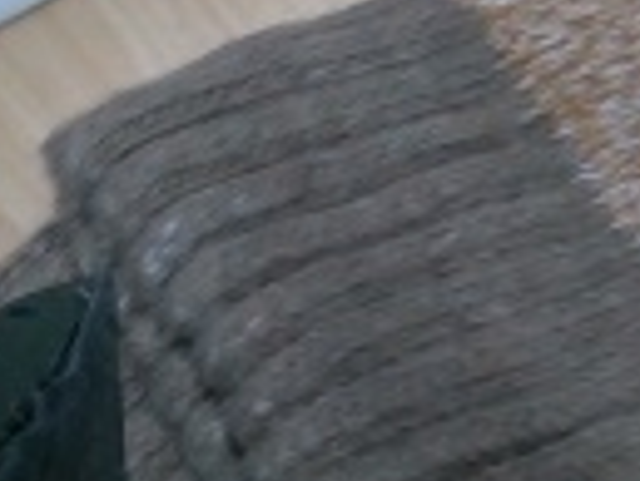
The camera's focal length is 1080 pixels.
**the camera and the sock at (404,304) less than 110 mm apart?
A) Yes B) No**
B

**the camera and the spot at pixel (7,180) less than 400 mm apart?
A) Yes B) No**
A

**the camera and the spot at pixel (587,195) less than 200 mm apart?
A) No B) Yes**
B

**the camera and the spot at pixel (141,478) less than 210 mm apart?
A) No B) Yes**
B

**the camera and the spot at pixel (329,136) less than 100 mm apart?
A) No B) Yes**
A

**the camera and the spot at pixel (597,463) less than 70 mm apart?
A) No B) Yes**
A

